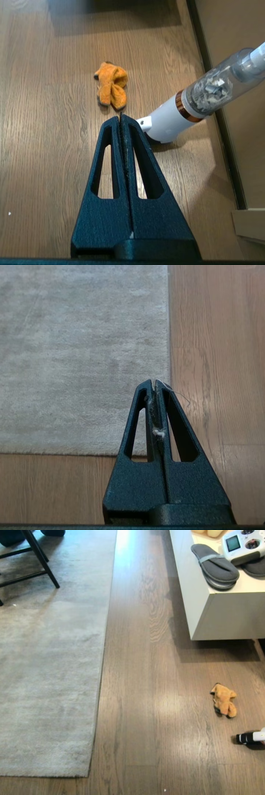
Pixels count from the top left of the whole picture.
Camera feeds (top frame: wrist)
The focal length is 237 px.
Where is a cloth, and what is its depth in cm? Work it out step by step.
Position in the image: (112, 85)
Endpoints: (109, 105), (111, 63)
Span in the image = sqrt((111 - 109)^2 + (105 - 63)^2) = 42 px
Real span ≈ 12.8 cm
Distance from the camera = focal length * real span / span in the image = 237 * 12.8 / 42 = 72.2 cm
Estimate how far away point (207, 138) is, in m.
0.680
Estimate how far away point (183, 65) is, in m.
0.757
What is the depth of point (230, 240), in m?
0.590
